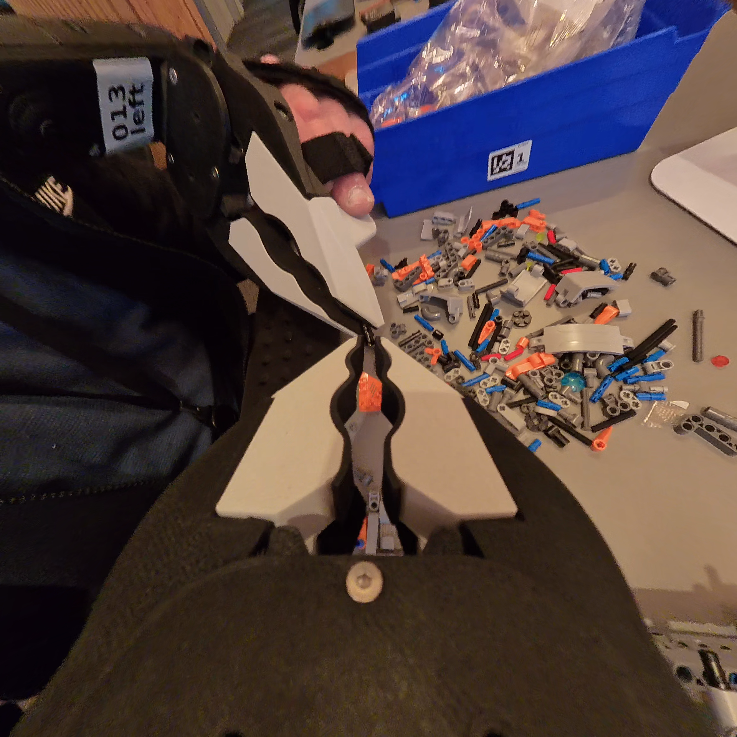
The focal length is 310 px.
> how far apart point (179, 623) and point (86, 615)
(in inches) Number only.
10.2
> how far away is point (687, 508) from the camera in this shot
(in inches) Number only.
7.5
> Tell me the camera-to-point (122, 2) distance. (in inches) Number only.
16.6
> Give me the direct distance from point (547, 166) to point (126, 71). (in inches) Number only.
14.4
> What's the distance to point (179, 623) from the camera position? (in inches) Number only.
1.8
